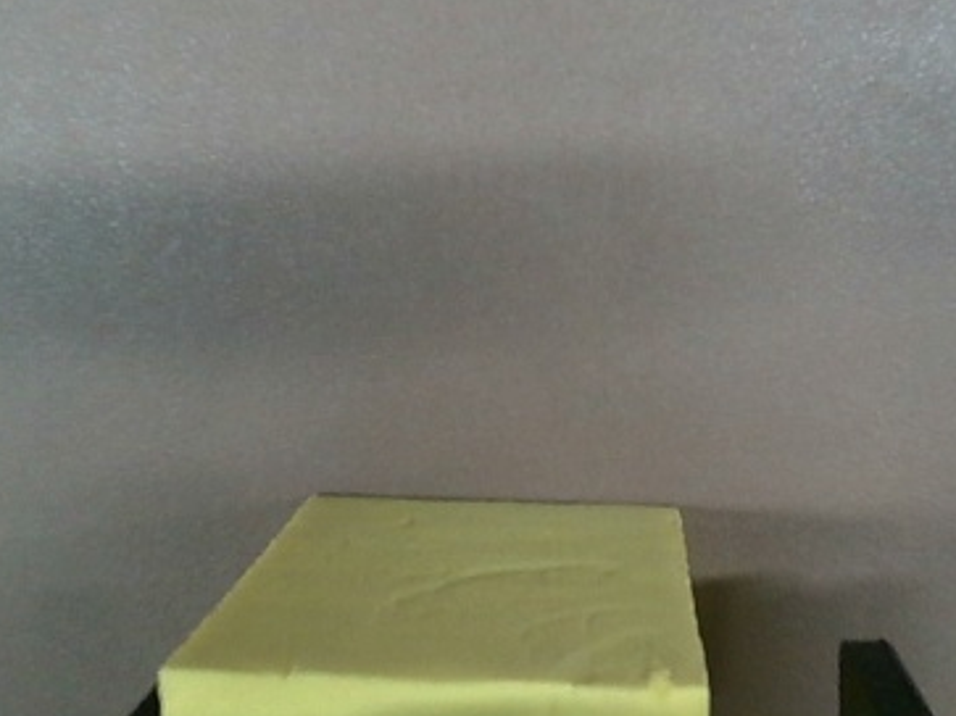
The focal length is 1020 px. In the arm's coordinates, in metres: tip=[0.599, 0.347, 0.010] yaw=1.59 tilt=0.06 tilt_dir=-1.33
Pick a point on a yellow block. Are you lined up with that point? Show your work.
Yellow block: pixel (441, 704)
Where the gripper would land: (542, 656)
Gap right in the image ≈ -0.006 m
Gap up in the image ≈ 0.020 m (as if seen from straight overhead; perspective puts the point's pixel below the landing spot)
Image right, in the arm's axes = (cos(yaw), sin(yaw)) = (cos(1.59), sin(1.59)) = (-0.019, 1.000)
Image up, in the arm's axes = (-sin(yaw), cos(yaw)) = (-1.000, -0.019)
Move = gap right × image right + gap up × image up = -0.006 × (-0.019, 1.000) + 0.020 × (-1.000, -0.019) = (-0.020, -0.006) m
Target = tip + move = (0.599, 0.347) + (-0.020, -0.006) = (0.579, 0.341) m
Distance to move = √((-0.020)² + (-0.006)²) = 0.021 m
Lined up (within 0.02 m)? 0.021 ≥ 0.02, so no
